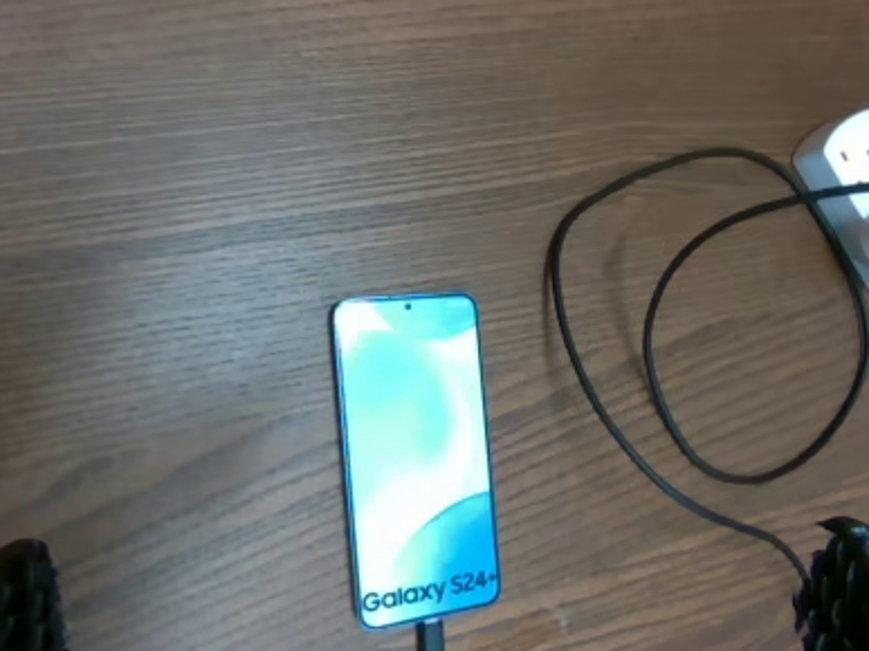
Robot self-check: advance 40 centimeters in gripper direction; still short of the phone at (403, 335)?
no
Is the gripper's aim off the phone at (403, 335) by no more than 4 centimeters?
no
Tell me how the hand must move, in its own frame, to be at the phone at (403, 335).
0.5 centimeters left; 9.1 centimeters down; 24.9 centimeters forward
